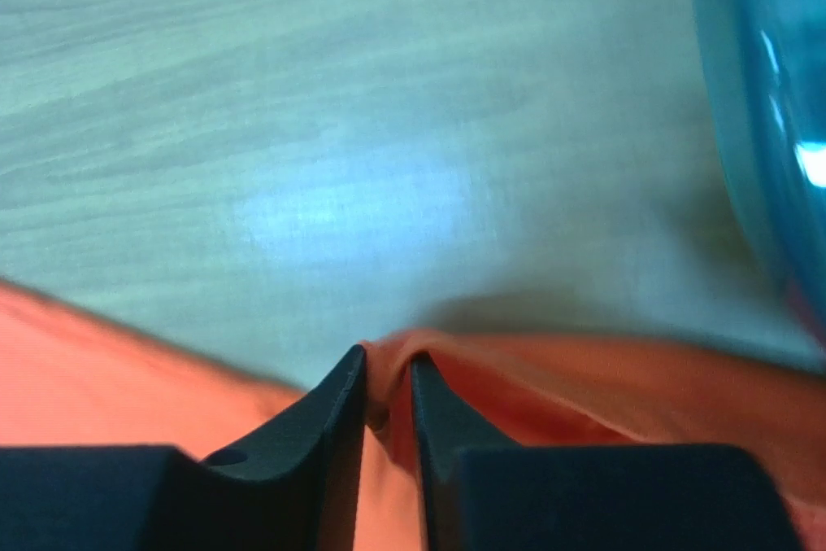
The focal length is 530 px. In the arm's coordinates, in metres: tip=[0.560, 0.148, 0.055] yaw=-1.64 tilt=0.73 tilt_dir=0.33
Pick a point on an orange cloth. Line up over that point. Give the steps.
Orange cloth: at (12, 371)
Where the gripper would land: (425, 327)
Gap right in the image ≈ -0.210 m
Gap up in the image ≈ -0.038 m
Image right, in the arm's axes = (cos(yaw), sin(yaw)) = (cos(-1.64), sin(-1.64)) = (-0.069, -0.998)
Image up, in the arm's axes = (-sin(yaw), cos(yaw)) = (0.998, -0.069)
Move = gap right × image right + gap up × image up = -0.210 × (-0.069, -0.998) + (-0.038) × (0.998, -0.069) = (-0.023, 0.212) m
Target = tip + move = (0.560, 0.148) + (-0.023, 0.212) = (0.537, 0.360) m
Distance to move = √((-0.023)² + 0.212²) = 0.213 m
Lined up already (within 0.02 m)? 0.213 ≥ 0.02, so no
